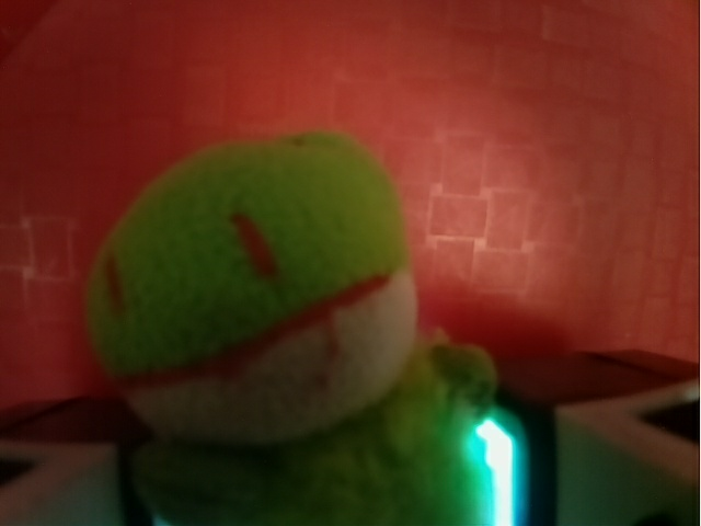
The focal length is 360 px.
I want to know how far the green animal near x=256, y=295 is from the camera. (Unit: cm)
approx. 4.7 cm

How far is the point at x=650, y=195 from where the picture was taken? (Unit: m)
approx. 0.066 m

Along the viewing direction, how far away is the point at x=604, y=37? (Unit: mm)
approx. 60 mm

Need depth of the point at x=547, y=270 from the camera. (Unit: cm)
approx. 6.6 cm

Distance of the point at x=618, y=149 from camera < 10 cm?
yep

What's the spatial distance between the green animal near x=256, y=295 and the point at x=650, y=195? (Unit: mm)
approx. 77 mm

